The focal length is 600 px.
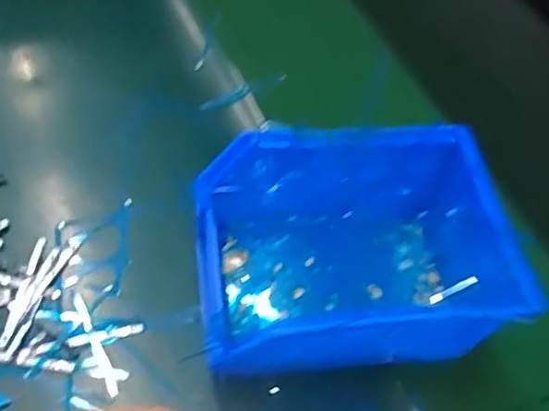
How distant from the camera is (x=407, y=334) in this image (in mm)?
276

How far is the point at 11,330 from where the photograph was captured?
0.297 metres

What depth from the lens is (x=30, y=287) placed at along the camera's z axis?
310mm

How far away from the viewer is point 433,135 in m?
0.310

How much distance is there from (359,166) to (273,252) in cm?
6.3

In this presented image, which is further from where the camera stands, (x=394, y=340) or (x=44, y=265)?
(x=44, y=265)

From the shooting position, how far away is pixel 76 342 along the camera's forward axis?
0.298 meters

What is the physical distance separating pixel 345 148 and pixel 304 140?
0.90 inches

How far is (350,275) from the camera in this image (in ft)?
1.035

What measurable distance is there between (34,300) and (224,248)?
0.103 meters

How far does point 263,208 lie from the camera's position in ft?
1.061

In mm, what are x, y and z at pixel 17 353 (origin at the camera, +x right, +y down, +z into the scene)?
(-126, 73, 290)

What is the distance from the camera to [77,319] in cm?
30.7

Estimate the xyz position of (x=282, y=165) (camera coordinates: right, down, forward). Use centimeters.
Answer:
(0.4, -2.1, 31.1)

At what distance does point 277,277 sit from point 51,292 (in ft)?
0.391

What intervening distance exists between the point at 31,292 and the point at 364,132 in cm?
19.1

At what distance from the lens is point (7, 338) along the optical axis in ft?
0.964

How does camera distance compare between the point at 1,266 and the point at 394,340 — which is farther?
the point at 1,266

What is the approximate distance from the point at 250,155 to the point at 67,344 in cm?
13.2

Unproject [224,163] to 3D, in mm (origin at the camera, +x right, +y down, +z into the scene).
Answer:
(-25, -21, 307)
